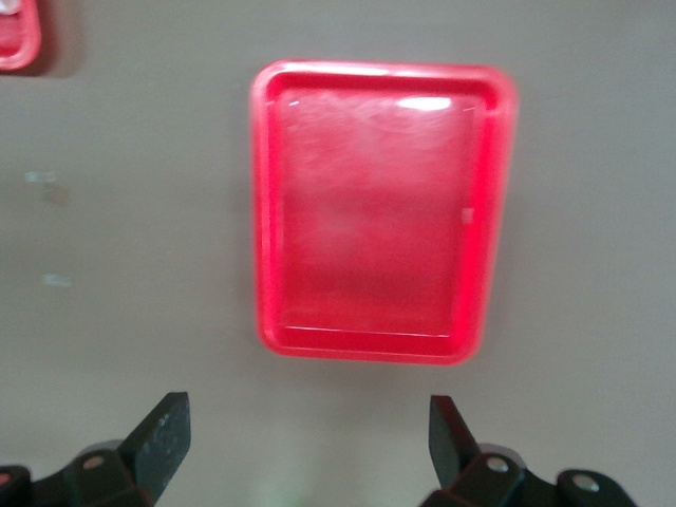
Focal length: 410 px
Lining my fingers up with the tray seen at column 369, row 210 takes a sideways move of 4.7 centimeters to the right.
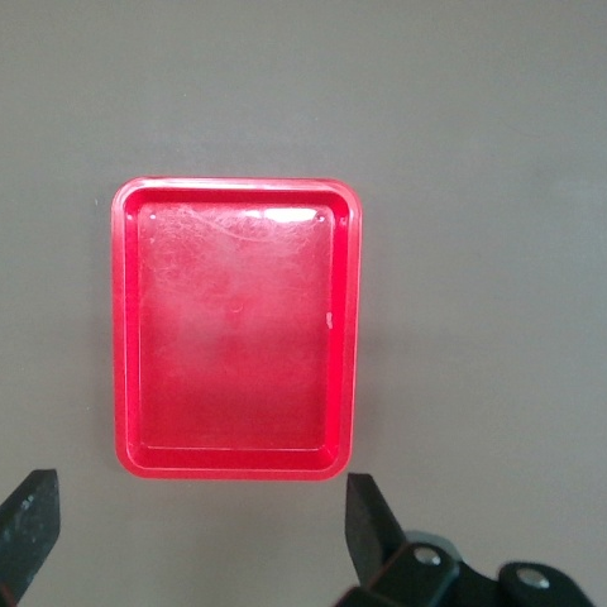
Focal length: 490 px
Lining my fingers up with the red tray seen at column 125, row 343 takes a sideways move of 11.0 centimeters to the left.
